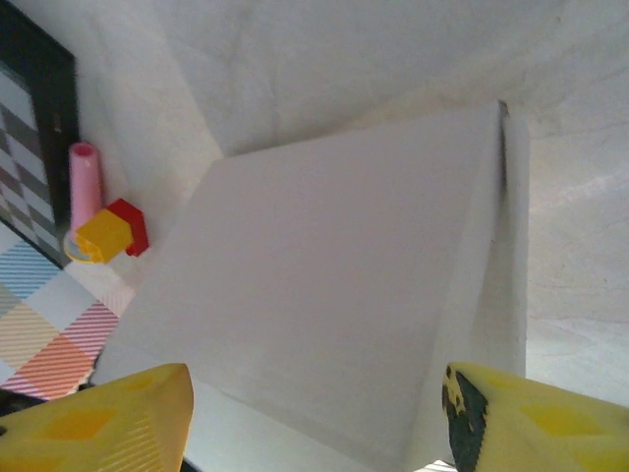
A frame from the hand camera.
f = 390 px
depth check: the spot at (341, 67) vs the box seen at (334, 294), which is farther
The spot at (341, 67)
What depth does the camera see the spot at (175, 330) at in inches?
~7.2 inches
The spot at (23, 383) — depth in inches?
~26.3 inches
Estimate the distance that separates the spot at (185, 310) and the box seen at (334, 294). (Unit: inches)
~3.4 inches
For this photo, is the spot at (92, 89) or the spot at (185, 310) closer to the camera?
The spot at (185, 310)
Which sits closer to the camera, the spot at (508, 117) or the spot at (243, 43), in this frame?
The spot at (508, 117)
